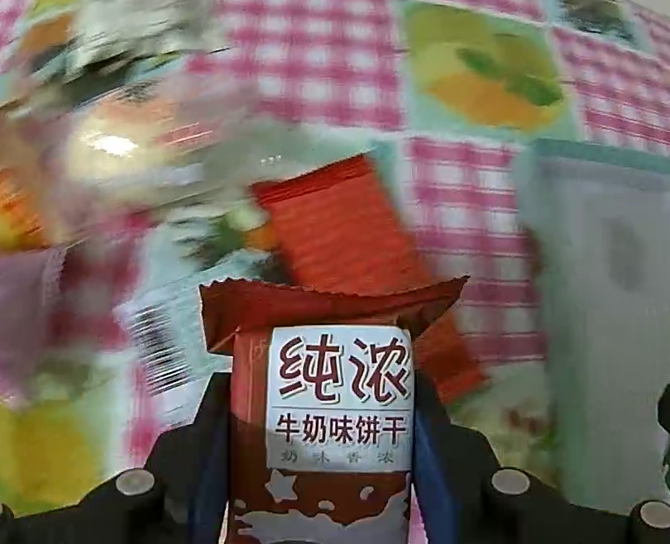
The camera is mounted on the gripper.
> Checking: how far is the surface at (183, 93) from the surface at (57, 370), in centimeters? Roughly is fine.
13 cm.
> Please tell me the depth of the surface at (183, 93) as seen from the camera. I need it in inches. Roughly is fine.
8 in.
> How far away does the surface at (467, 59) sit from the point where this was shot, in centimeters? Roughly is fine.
28 cm.
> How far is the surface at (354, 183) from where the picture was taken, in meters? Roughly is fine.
0.23 m.
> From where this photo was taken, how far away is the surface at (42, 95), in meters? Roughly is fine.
0.23 m.
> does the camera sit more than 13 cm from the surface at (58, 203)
Yes.
